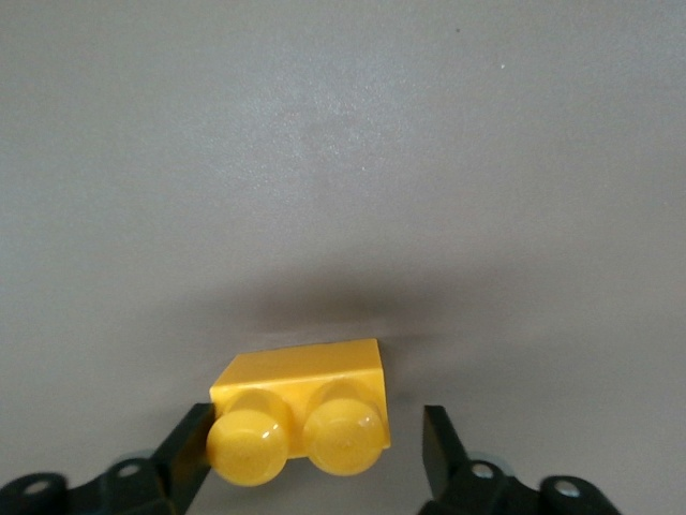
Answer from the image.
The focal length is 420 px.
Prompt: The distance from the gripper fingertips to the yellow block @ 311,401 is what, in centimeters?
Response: Roughly 2.5 centimeters.

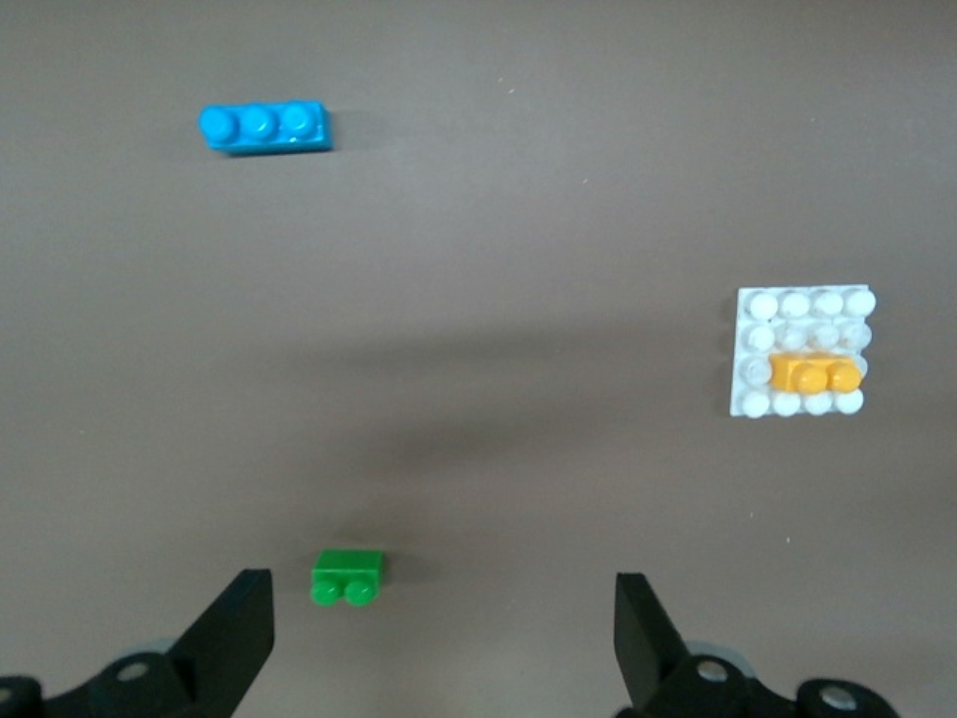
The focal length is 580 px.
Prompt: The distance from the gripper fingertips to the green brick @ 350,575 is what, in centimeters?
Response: Roughly 43.4 centimeters.

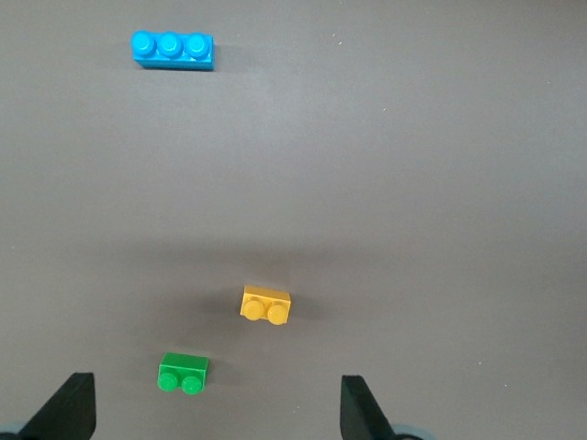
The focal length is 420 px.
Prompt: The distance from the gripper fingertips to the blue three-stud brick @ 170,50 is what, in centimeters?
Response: Roughly 42.3 centimeters.

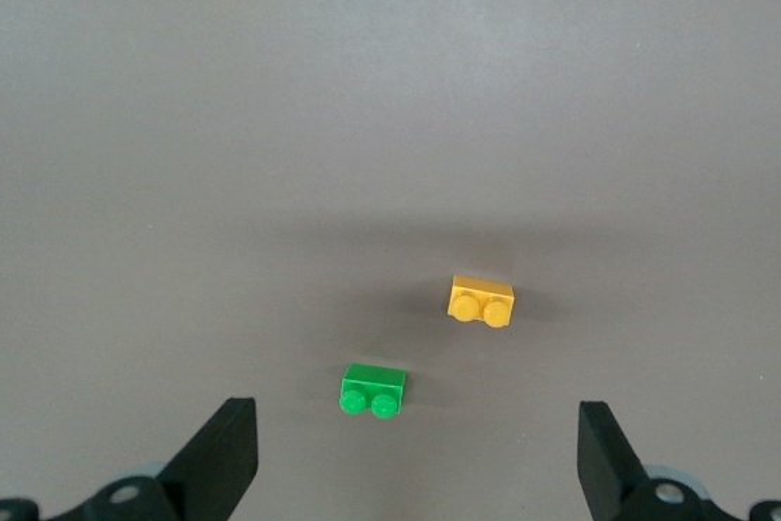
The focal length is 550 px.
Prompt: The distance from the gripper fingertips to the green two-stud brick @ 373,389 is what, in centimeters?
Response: Roughly 41.7 centimeters.

